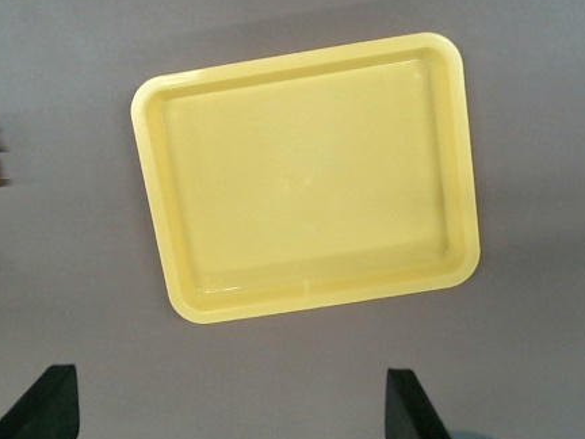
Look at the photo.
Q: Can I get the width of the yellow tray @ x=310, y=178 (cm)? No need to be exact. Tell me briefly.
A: 33 cm, roughly.
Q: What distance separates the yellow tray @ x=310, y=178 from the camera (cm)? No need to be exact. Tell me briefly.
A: Close to 56 cm.
